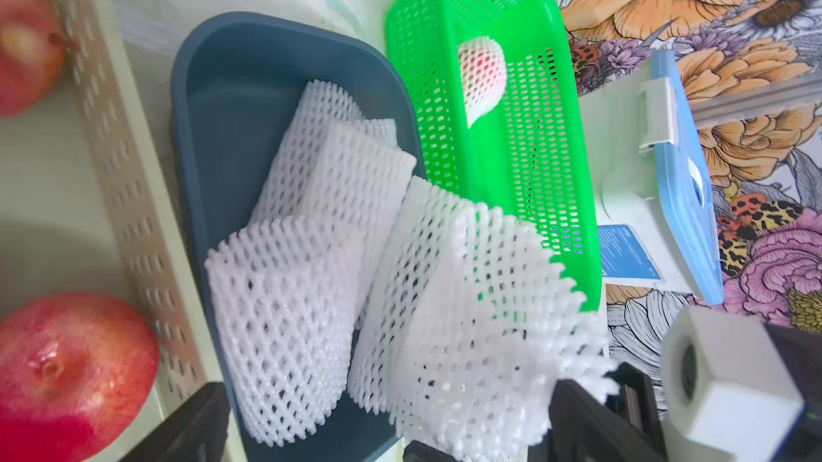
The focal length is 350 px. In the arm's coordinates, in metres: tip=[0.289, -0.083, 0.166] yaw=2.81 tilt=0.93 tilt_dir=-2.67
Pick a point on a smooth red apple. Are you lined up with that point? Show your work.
Smooth red apple: at (56, 380)
Where the gripper would land, going straight down: (276, 353)
Error right in the image ≈ -0.068 m
Error up in the image ≈ -0.005 m
Image right, in the arm's axes = (cos(yaw), sin(yaw)) = (cos(2.81), sin(2.81)) = (-0.946, 0.326)
Image up, in the arm's axes = (-sin(yaw), cos(yaw)) = (-0.326, -0.946)
Move = error right × image right + error up × image up = -0.068 × (-0.946, 0.326) + (-0.005) × (-0.326, -0.946) = (0.066, -0.017) m
New position = tip + move = (0.289, -0.083) + (0.066, -0.017) = (0.355, -0.100) m
Length of the move = √(0.066² + (-0.017)²) = 0.068 m
Lined up (within 0.02 m)? 0.068 ≥ 0.02, so no
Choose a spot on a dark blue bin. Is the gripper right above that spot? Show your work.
Dark blue bin: at (247, 58)
Where the gripper would land, going straight down: (276, 353)
Error right in the image ≈ 0.002 m
Error up in the image ≈ 0.152 m
Image right, in the arm's axes = (cos(yaw), sin(yaw)) = (cos(2.81), sin(2.81)) = (-0.946, 0.326)
Image up, in the arm's axes = (-sin(yaw), cos(yaw)) = (-0.326, -0.946)
Move = error right × image right + error up × image up = 0.002 × (-0.946, 0.326) + 0.152 × (-0.326, -0.946) = (-0.051, -0.143) m
New position = tip + move = (0.289, -0.083) + (-0.051, -0.143) = (0.238, -0.226) m
Length of the move = √((-0.051)² + (-0.143)²) = 0.152 m
Lined up (within 0.02 m)? 0.152 ≥ 0.02, so no
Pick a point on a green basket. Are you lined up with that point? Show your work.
Green basket: at (514, 162)
Where the gripper would land, going straight down: (276, 353)
Error right in the image ≈ 0.366 m
Error up in the image ≈ 0.160 m
Image right, in the arm's axes = (cos(yaw), sin(yaw)) = (cos(2.81), sin(2.81)) = (-0.946, 0.326)
Image up, in the arm's axes = (-sin(yaw), cos(yaw)) = (-0.326, -0.946)
Move = error right × image right + error up × image up = 0.366 × (-0.946, 0.326) + 0.160 × (-0.326, -0.946) = (-0.398, -0.032) m
New position = tip + move = (0.289, -0.083) + (-0.398, -0.032) = (-0.109, -0.115) m
Length of the move = √((-0.398)² + (-0.032)²) = 0.399 m
Lined up (within 0.02 m)? 0.399 ≥ 0.02, so no
